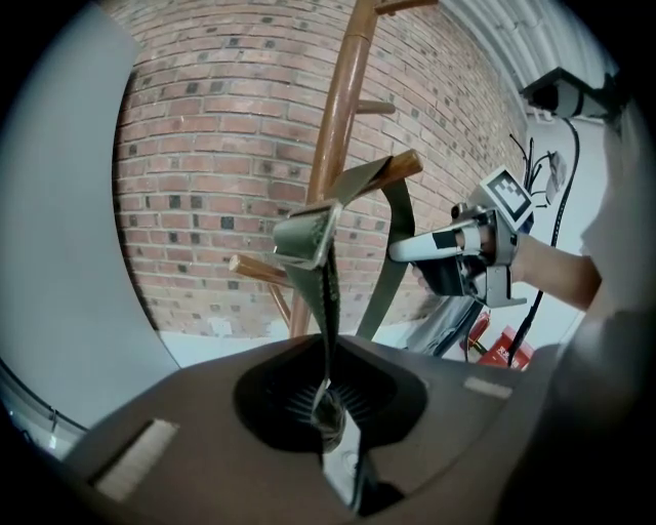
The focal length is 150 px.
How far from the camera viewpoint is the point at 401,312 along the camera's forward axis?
92.8 centimetres

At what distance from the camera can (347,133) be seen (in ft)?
0.419

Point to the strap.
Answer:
(329,307)

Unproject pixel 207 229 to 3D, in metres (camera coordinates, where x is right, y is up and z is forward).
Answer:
(-0.377, 0.105, 0.418)

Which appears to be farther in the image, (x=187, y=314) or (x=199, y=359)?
(x=199, y=359)

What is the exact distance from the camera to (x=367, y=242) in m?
0.607

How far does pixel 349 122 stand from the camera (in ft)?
0.404

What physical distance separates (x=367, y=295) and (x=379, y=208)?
433 mm

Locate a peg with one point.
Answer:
(399, 165)

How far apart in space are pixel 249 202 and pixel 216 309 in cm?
46.4

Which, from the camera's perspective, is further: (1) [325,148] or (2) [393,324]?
(2) [393,324]

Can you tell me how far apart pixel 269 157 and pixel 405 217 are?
41.5 centimetres

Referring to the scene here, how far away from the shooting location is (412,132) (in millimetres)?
430

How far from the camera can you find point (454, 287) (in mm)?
172

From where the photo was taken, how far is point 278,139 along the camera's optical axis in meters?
0.361

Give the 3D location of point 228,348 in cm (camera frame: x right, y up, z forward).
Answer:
(-51.9, -46.0, 68.0)

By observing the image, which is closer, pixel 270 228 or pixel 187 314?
pixel 270 228

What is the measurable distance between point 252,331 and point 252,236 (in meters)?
0.479

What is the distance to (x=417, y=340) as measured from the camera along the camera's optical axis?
861 mm
